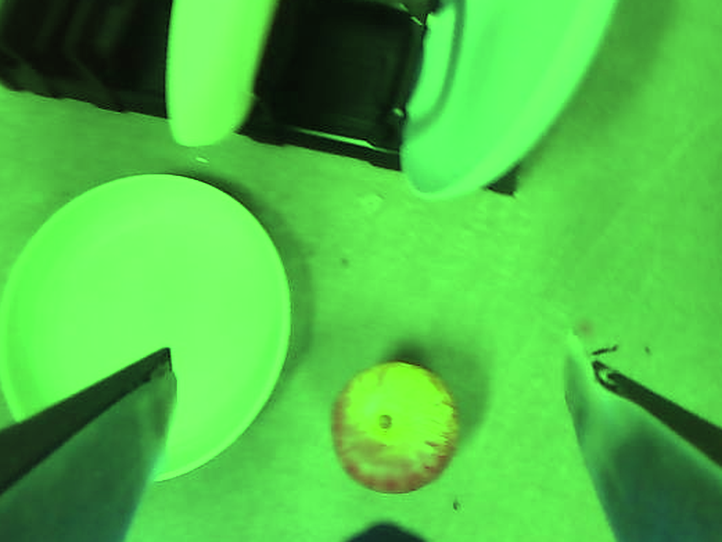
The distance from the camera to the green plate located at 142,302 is 44 cm.
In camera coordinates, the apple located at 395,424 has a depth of 34 cm.
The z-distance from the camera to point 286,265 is 43 cm.
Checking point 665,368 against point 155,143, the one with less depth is point 665,368.
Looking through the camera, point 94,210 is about 44 cm away.
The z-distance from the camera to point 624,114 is 40 cm.
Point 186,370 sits 42 cm from the camera.
